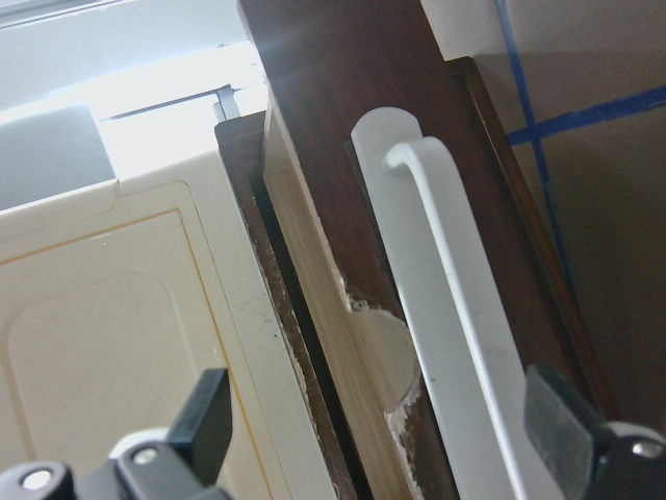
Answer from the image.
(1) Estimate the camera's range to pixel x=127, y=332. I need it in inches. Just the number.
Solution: 12.7
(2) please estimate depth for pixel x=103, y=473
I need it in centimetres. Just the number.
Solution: 9.8
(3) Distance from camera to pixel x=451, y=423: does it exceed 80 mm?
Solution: yes
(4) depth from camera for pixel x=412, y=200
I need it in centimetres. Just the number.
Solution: 19.2
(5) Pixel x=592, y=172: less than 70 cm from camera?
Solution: yes
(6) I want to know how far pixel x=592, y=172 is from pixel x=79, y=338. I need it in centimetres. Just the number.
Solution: 34.2
